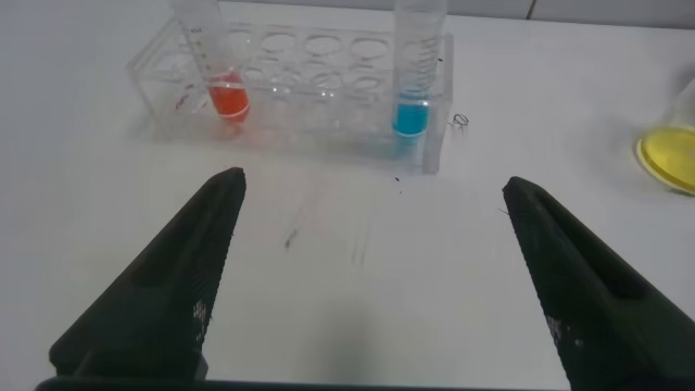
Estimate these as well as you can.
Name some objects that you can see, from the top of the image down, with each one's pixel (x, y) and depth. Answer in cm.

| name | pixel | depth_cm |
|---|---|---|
| tube with red liquid | [201, 22] | 22.9 |
| tube with blue liquid | [418, 23] | 20.3 |
| container with yellow liquid | [667, 150] | 28.4 |

